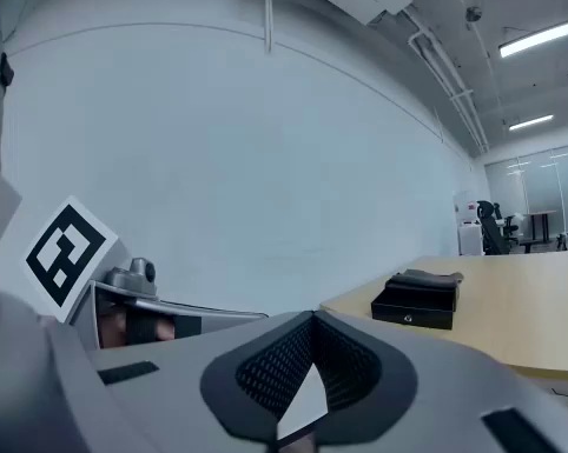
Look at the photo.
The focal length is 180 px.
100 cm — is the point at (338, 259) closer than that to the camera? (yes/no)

Yes.

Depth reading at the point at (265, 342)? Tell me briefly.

7.3 cm or so.

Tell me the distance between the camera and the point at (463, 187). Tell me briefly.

It's about 191.3 cm away.

